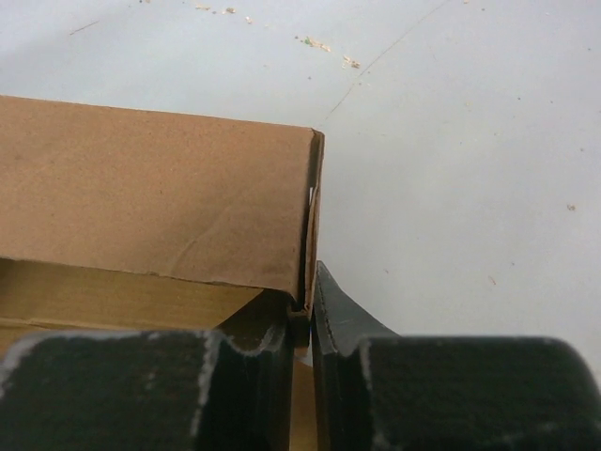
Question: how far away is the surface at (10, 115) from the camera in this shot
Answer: 10.6 cm

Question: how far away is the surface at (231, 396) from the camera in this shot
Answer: 4.1 cm

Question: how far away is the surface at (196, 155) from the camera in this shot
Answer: 10.1 cm

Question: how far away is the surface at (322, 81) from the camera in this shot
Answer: 25.1 cm

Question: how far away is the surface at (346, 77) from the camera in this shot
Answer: 25.5 cm

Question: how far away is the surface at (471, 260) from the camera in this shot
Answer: 18.7 cm

